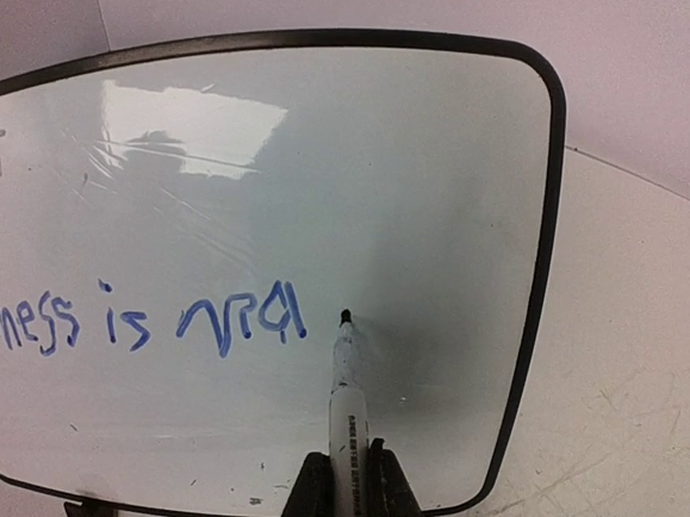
From the viewpoint of this shot, is the marker at (343, 388) under 20cm away?
Options: No | Yes
Answer: Yes
From the viewpoint of this shot, is point (665, 396) under 42cm away?
Options: Yes | No
Answer: Yes
From the viewpoint of this shot, is point (498, 272) under 30cm away?
Options: Yes | No
Answer: Yes
From the viewpoint of this shot, is point (383, 185) under 19cm away?
Options: No | Yes
Answer: Yes
From the viewpoint of this shot, is point (638, 366) under 50cm away?
Options: No | Yes
Answer: Yes
From the viewpoint of this shot, is point (648, 106) under 24cm away?
Options: No | Yes
Answer: No
Which one's nearer, point (549, 421) or point (659, 288)?
Options: point (549, 421) | point (659, 288)
Answer: point (549, 421)
